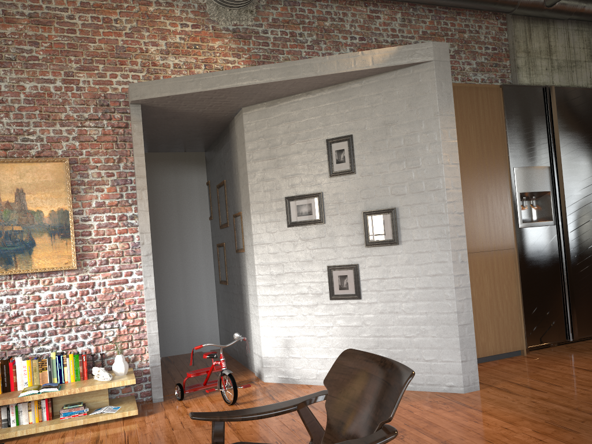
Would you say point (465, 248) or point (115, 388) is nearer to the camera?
point (465, 248)

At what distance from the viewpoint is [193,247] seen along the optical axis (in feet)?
24.8

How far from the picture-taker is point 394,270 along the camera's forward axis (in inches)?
187

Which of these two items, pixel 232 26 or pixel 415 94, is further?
pixel 232 26

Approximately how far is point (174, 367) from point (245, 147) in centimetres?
300

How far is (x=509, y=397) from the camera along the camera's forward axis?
14.0ft

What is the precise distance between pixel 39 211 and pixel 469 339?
4.14 m

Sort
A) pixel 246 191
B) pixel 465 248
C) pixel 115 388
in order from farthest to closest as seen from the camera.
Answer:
pixel 246 191 → pixel 115 388 → pixel 465 248

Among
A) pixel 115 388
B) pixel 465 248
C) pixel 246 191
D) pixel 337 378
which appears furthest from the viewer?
pixel 246 191

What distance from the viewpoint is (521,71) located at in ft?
22.6

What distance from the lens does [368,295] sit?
4887 mm

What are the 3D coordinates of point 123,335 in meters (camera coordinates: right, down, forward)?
(-1.70, 0.95, 5.06)

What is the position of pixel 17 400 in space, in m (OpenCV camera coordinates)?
(-2.29, 1.33, 4.21)

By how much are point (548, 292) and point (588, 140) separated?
194cm

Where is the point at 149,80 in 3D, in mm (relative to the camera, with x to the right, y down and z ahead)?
(-1512, -1629, 5286)

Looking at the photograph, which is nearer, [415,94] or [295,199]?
[415,94]

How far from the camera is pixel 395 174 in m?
4.74

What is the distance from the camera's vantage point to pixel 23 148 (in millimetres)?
4839

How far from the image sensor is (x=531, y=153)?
582 centimetres

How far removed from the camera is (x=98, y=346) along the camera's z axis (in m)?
4.99

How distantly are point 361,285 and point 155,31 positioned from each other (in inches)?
133

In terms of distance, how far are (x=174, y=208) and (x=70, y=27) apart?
2.98 m

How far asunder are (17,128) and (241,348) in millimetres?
3464
